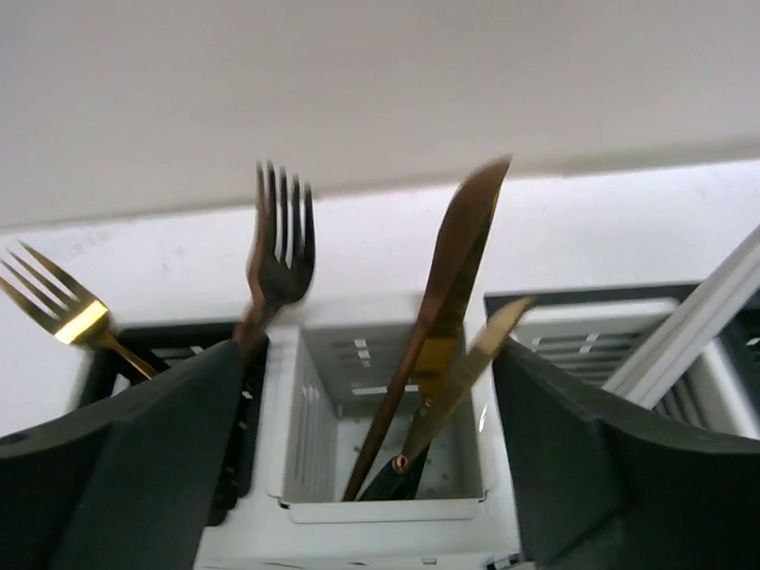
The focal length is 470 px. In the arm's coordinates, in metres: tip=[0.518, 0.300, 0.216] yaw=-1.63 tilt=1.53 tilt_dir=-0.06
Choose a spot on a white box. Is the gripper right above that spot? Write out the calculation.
White box: at (315, 410)
Going straight down, the gripper lands at: (409, 495)
Error right in the picture ~ -0.039 m
Error up in the picture ~ 0.019 m
Picture right, in the arm's axes = (cos(yaw), sin(yaw)) = (cos(-1.63), sin(-1.63)) = (-0.059, -0.998)
Picture up, in the arm's axes = (-sin(yaw), cos(yaw)) = (0.998, -0.059)
Move = error right * picture right + error up * picture up = -0.039 * (-0.059, -0.998) + 0.019 * (0.998, -0.059) = (0.021, 0.038) m
Target = tip + move = (0.518, 0.300) + (0.021, 0.038) = (0.539, 0.338) m
Distance to move = sqrt(0.021**2 + 0.038**2) = 0.043 m
Lined up (within 0.02 m)? 0.043 >= 0.02, so no
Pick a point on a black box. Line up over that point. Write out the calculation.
Black box: at (179, 344)
Going straight down, the gripper lands at: (409, 495)
Error right in the picture ~ -0.098 m
Error up in the picture ~ 0.039 m
Picture right, in the arm's axes = (cos(yaw), sin(yaw)) = (cos(-1.63), sin(-1.63)) = (-0.059, -0.998)
Picture up, in the arm's axes = (-sin(yaw), cos(yaw)) = (0.998, -0.059)
Move = error right * picture right + error up * picture up = -0.098 * (-0.059, -0.998) + 0.039 * (0.998, -0.059) = (0.045, 0.096) m
Target = tip + move = (0.518, 0.300) + (0.045, 0.096) = (0.563, 0.396) m
Distance to move = sqrt(0.045**2 + 0.096**2) = 0.106 m
Already lined up (within 0.02 m)? 0.106 >= 0.02, so no
